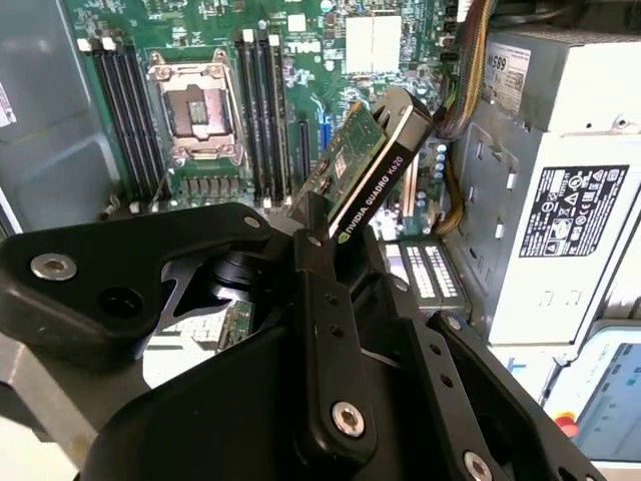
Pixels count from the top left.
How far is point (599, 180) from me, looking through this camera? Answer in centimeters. 23.7 centimeters.
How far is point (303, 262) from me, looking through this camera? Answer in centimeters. 10.6 centimeters.
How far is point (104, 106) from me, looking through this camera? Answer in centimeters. 35.7 centimeters.
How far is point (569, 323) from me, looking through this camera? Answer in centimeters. 29.6 centimeters.
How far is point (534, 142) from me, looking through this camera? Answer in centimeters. 23.5 centimeters.
